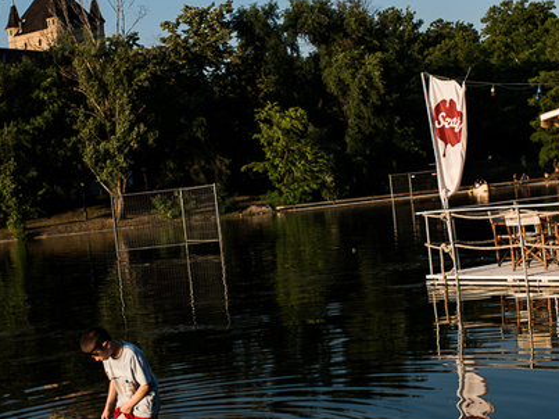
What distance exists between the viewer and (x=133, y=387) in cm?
742

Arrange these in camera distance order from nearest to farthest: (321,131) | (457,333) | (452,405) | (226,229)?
(452,405), (457,333), (226,229), (321,131)

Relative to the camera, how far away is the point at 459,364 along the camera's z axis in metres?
10.5

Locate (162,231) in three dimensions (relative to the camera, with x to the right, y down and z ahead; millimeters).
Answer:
(-4569, 842, 36098)

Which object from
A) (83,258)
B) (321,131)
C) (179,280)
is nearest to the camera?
(179,280)

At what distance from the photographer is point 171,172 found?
66.1 m

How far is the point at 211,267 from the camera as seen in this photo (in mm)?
25339

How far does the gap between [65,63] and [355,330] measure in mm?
55073

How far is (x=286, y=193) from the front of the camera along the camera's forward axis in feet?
200

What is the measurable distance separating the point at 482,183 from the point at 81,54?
26.2 m

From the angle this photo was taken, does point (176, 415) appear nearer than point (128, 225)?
Yes

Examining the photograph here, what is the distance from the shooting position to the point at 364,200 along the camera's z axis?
198 ft

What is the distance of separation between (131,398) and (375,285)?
36.5ft

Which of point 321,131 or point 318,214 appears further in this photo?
point 321,131

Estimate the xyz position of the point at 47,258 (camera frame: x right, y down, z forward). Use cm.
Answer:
(-868, 184, 3434)

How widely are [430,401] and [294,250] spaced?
19704 millimetres

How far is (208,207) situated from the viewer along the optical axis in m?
35.1

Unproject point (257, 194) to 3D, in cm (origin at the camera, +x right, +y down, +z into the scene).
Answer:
(-164, -107, 6780)

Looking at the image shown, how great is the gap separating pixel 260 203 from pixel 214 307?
144 feet

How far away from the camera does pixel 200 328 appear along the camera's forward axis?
14761 mm

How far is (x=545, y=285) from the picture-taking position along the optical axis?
15257mm

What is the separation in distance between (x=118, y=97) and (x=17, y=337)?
1755 inches

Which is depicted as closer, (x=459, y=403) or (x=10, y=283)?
(x=459, y=403)
